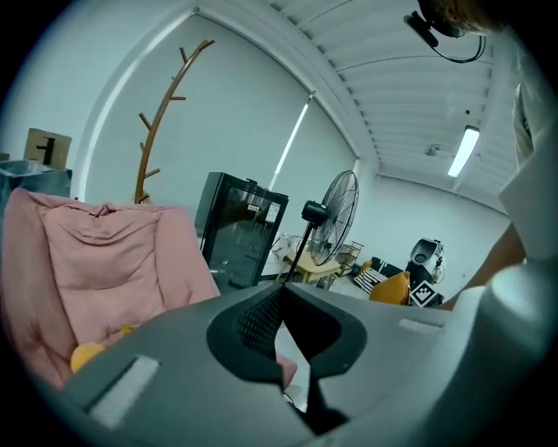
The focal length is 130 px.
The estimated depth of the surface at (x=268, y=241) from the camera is 0.7 m.
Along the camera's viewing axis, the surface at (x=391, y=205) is 2.6 m out.
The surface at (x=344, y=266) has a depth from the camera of 2.8 m.
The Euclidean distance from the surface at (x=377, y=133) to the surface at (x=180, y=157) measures 3.0 m.
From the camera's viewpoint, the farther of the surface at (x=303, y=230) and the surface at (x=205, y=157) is the surface at (x=303, y=230).
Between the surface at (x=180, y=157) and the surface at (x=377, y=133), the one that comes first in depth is the surface at (x=180, y=157).
